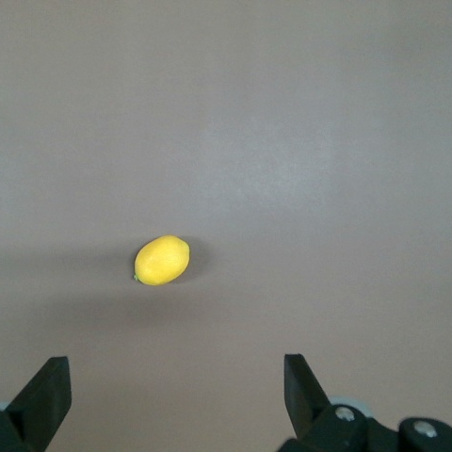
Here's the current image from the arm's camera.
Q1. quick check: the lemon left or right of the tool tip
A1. left

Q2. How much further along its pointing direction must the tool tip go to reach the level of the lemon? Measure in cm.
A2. about 34.2 cm

